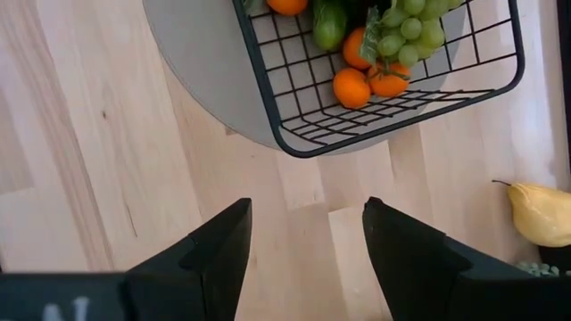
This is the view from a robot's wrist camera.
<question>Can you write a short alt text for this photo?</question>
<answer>A robot gripper's view of a wire basket of produce on a wooden surface.</answer>
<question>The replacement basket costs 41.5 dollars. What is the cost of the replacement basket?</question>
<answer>The replacement basket costs 41.5 dollars.</answer>
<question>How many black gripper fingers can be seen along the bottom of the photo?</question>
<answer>Two black gripper fingers can be seen.</answer>
<question>Distance of the spot at pixel (95, 201) from camera < 14cm?</question>
<answer>Nope</answer>
<question>What's the distance to the spot at pixel (427, 214) from the camera position? Round it.</question>
<answer>37cm</answer>
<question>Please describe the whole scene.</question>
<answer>A dark wire basket holding oranges, green grapes and other green produce sits on a round grey surface over pale wood. A yellow, pear-shaped item lies on the wood near the right edge. The dark fingers of a gripper reach in from the bottom.</answer>
<question>Nearer to camera: the cucumber seen at (328, 21), or the spot at pixel (321, 75)?</question>
<answer>The cucumber seen at (328, 21)</answer>
<question>Compare the depth of the spot at pixel (310, 31) and the spot at pixel (536, 56); which is closer to the camera?</question>
<answer>The spot at pixel (310, 31)</answer>
